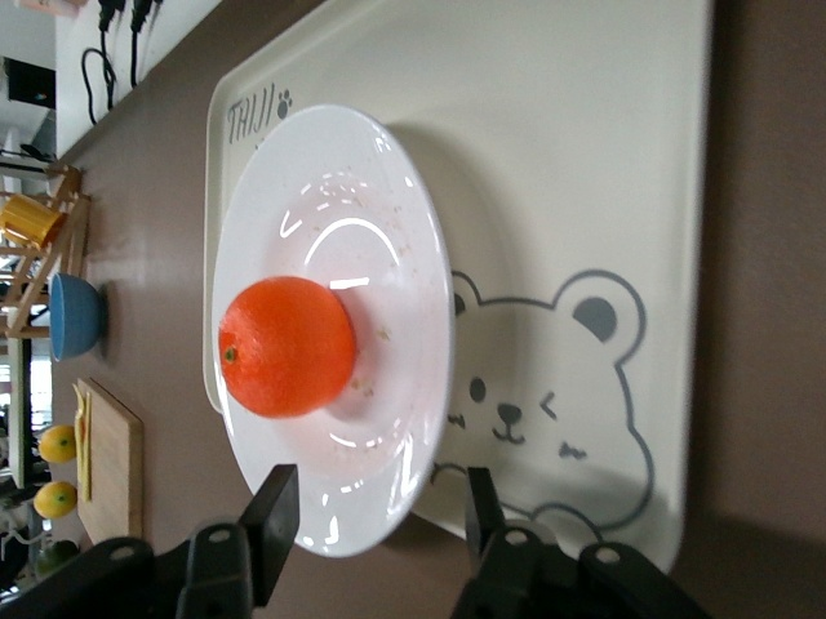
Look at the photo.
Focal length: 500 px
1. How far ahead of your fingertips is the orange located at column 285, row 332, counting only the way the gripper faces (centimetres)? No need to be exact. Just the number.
8
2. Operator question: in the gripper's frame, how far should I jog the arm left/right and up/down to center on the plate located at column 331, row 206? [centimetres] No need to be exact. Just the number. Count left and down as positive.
[3, -10]
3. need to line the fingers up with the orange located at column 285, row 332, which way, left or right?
left
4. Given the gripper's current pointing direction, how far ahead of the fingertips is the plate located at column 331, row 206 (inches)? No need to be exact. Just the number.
5
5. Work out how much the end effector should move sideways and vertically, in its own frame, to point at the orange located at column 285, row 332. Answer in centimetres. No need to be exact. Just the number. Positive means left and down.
[5, -4]
